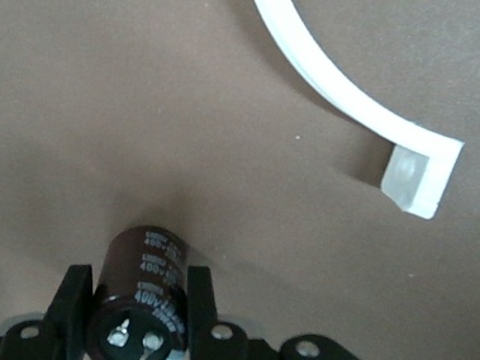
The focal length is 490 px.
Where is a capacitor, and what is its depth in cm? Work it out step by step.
Pixel: (139, 299)
Edge pixels: (95, 302), (185, 302)
Span in pixels = 185 - 95 = 90 px
Physical span ≈ 2.6 cm
Distance from the camera = focal length * physical span / span in pixels = 490 * 2.6 / 90 = 14.2 cm
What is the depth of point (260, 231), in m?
0.175
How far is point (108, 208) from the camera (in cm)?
17.8
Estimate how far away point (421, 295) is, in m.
0.175
